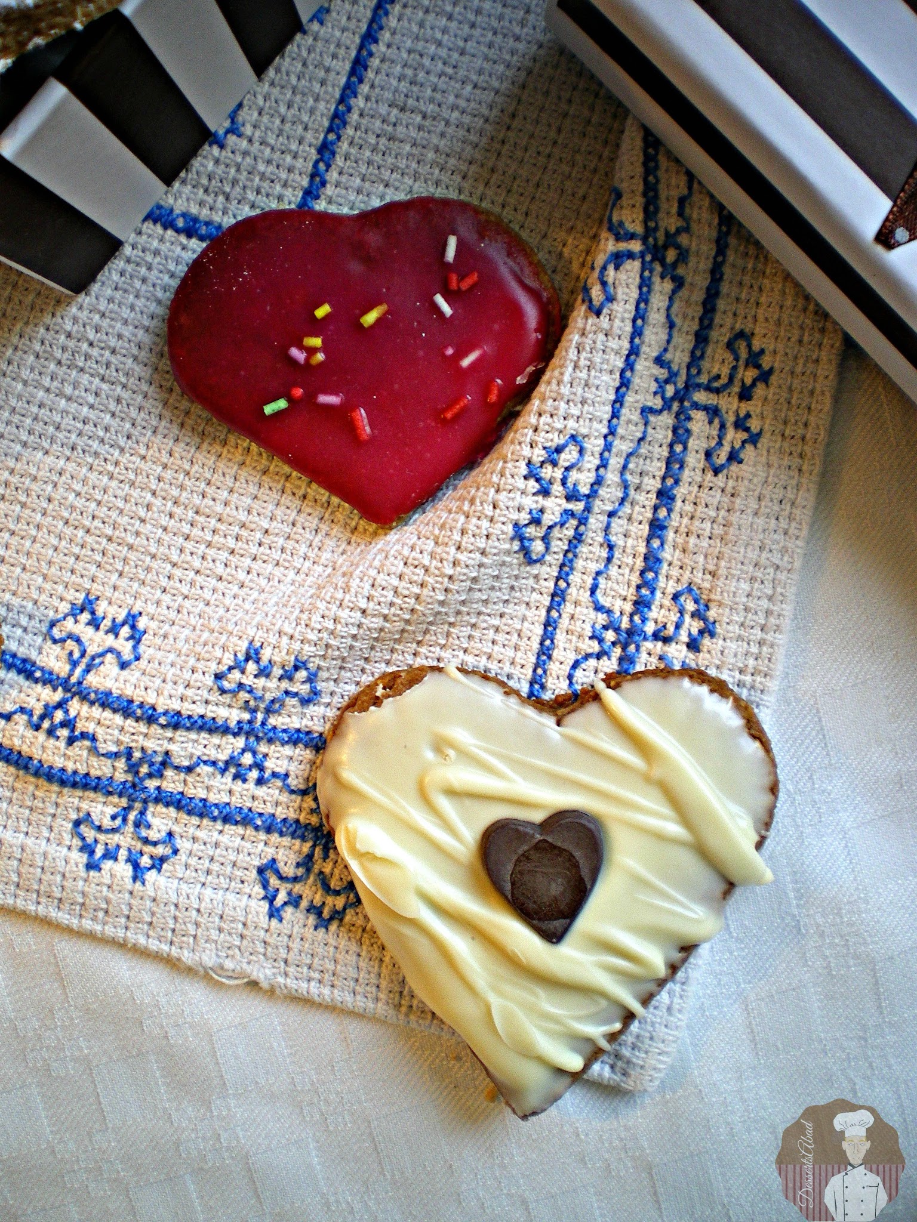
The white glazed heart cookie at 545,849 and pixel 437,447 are 0.073 meters apart.
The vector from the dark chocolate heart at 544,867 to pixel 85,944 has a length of 0.086 meters.
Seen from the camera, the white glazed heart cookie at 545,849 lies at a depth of 0.222 meters.
